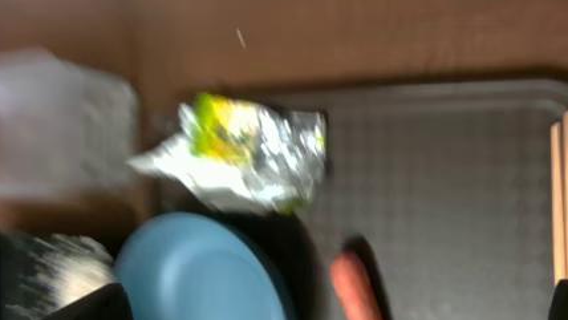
[request] Which has the larger depth value, the point at <547, 227> or the point at <431, 308>?
1) the point at <547, 227>
2) the point at <431, 308>
[reply] 2
[request] Which has the larger depth value, the point at <53, 263> or the point at <291, 316>?
1) the point at <291, 316>
2) the point at <53, 263>
[reply] 2
[request] Which has the larger depth value, the point at <270, 310> or the point at <431, 256>?
1) the point at <431, 256>
2) the point at <270, 310>
[reply] 2
[request] Estimate the distance from the camera to the point at <357, 104>.
1) 0.217m
2) 0.349m
[reply] 2
